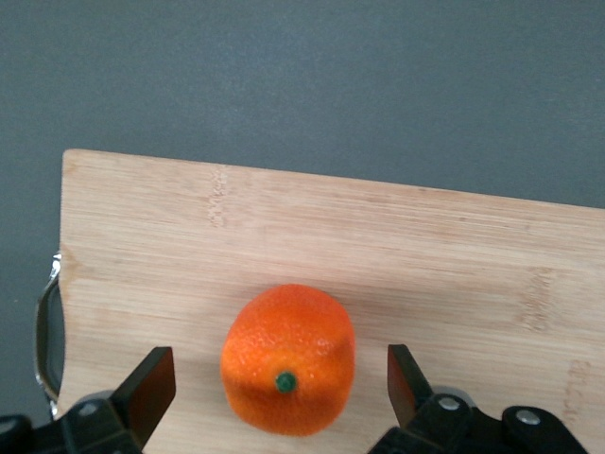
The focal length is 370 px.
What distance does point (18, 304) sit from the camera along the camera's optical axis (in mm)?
229

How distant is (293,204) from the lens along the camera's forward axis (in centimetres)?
20.3

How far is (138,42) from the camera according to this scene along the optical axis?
0.21 meters

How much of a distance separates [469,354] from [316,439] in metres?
0.10

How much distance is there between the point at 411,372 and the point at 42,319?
8.97 inches

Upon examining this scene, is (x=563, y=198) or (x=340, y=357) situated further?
(x=563, y=198)

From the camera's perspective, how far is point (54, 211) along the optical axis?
222mm

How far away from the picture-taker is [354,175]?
0.694 ft

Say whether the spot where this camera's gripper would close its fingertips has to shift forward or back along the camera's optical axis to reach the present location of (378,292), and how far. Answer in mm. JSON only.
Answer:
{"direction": "forward", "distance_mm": 41}

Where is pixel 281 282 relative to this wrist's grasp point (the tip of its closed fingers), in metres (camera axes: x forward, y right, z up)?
(0.044, -0.003, 0.033)

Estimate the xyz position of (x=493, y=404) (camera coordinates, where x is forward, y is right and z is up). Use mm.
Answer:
(209, 109, -100)

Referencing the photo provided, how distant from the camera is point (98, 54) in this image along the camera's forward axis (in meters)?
0.21

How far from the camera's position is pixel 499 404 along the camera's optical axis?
209 mm

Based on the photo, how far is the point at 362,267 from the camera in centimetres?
20.4

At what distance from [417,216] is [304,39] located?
117 millimetres

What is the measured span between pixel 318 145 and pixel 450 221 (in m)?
0.09

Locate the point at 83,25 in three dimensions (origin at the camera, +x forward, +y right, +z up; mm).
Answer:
(210, -128, 119)

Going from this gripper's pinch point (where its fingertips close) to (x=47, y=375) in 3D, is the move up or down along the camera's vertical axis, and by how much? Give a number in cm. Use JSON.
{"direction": "down", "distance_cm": 3.1}

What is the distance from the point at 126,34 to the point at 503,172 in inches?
9.08

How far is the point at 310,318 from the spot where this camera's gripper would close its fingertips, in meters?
0.03

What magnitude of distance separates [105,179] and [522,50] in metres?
0.24

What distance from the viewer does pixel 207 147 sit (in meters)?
0.21

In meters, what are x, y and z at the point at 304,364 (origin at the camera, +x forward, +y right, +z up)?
(0.155, 0.000, -0.057)

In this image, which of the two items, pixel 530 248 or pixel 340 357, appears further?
pixel 530 248
